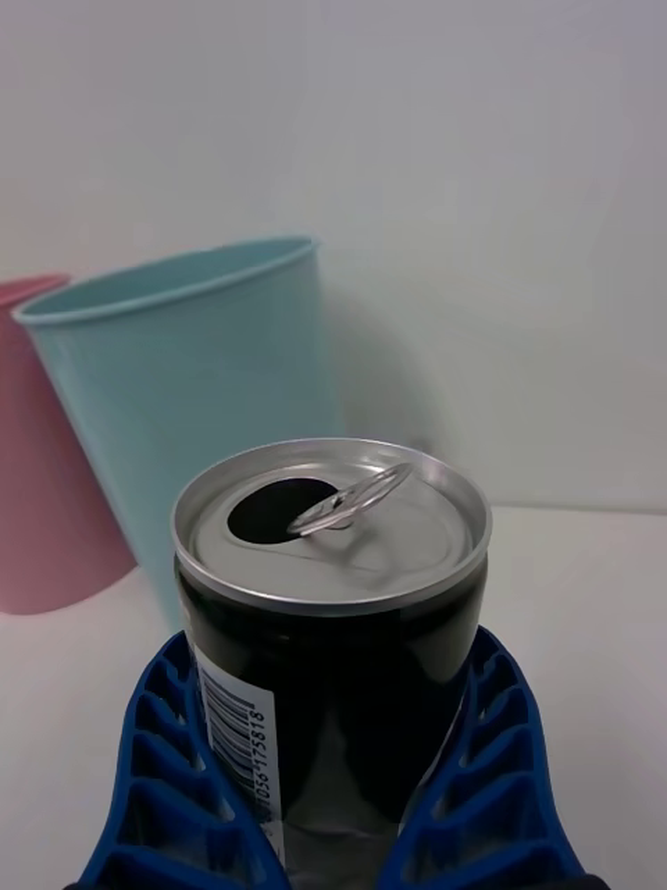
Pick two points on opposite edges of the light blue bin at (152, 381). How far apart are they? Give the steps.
Real span ≈ 13.7 cm
Edges: (94, 468), (324, 351)
Span in the image = √((324 − 94)² + (468 − 351)²) = 258 px
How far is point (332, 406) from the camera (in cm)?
31.9
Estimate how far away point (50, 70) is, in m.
0.387
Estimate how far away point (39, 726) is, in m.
0.317
